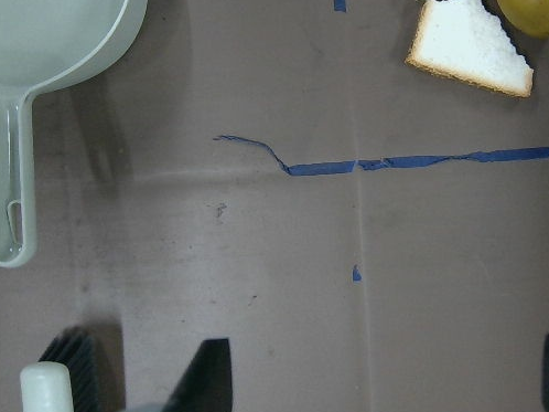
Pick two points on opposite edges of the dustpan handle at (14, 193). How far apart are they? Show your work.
Real span ≈ 12.3 cm
Edges: (14, 101), (14, 266)
Span in pixels = 266 − 101 = 165 px
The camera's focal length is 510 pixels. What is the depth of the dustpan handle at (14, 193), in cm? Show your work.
Distance = focal length × real span ÷ span in pixels = 510 × 12.3 ÷ 165 = 38.0 cm
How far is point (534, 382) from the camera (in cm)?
45.8
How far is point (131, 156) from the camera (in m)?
0.45
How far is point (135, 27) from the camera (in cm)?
42.3
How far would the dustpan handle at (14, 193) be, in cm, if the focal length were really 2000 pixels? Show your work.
Distance = focal length × real span ÷ span in pixels = 2000 × 12.3 ÷ 165 = 149.1 cm
